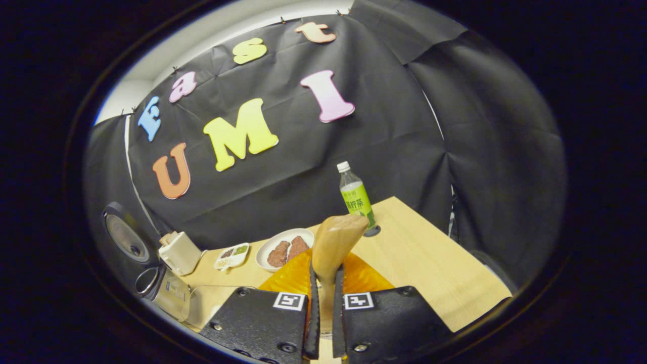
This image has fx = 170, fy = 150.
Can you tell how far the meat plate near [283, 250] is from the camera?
46.6 centimetres.

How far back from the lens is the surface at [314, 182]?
72.8 centimetres.

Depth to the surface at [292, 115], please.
66.3 centimetres.

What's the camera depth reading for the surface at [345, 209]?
75.8 centimetres.

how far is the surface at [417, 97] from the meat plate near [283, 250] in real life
93.3 centimetres.

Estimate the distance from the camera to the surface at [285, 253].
45.4 centimetres.

